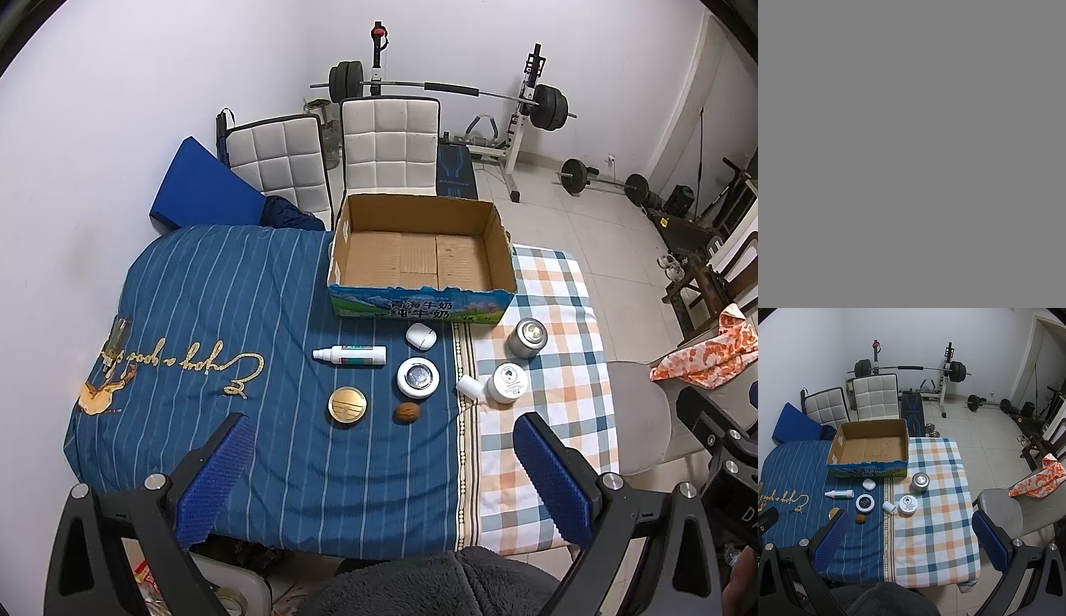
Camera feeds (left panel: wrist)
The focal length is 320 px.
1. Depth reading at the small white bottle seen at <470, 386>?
52.3 cm
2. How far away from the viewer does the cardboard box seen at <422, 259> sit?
70.5 cm
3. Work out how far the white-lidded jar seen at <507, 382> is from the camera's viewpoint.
51.5 cm
